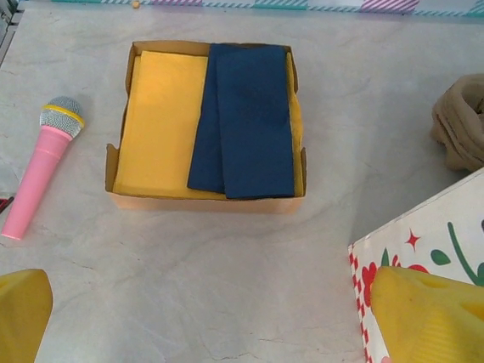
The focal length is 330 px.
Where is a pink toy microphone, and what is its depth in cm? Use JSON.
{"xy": [62, 122], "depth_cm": 39.3}
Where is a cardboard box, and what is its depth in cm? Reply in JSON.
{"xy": [289, 205], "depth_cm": 35.9}
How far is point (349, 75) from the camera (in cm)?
47.6
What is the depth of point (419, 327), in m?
0.074
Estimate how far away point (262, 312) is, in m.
0.343
